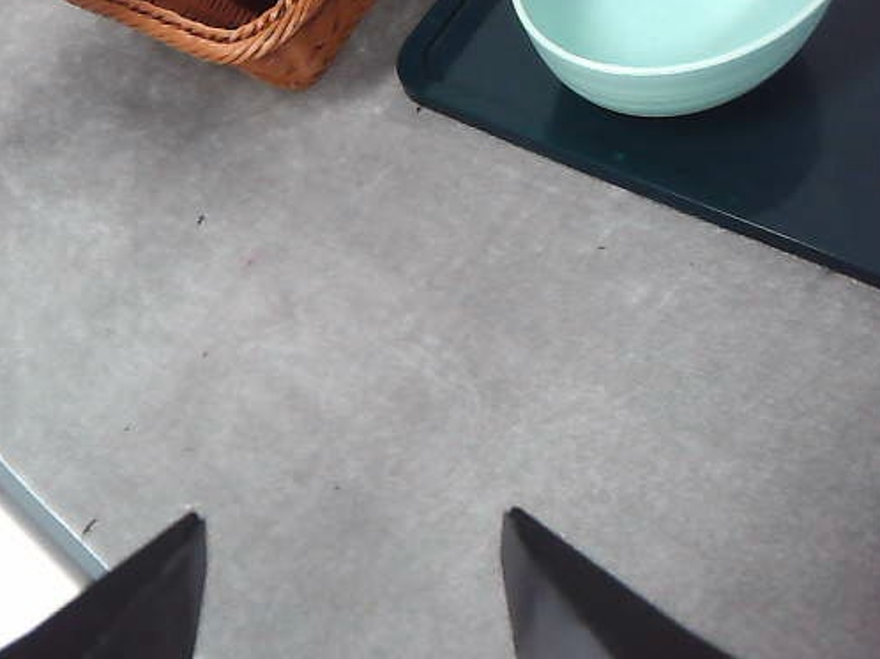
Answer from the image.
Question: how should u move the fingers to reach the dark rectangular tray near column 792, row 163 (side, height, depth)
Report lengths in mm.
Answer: The TCP reaches the dark rectangular tray near column 792, row 163 after a tool-frame translation of 168mm right, 27mm up and 205mm forward.

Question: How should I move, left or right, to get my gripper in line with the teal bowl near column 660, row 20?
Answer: In the photo, the teal bowl near column 660, row 20 is found to the right of the gripper.

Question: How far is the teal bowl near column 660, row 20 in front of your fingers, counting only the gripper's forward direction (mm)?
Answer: To be level with the teal bowl near column 660, row 20, the gripper must still advance 276mm.

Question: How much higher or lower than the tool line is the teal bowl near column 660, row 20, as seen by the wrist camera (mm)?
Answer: Relative to where the jaws point in the wrist view, the teal bowl near column 660, row 20 is 78mm up.

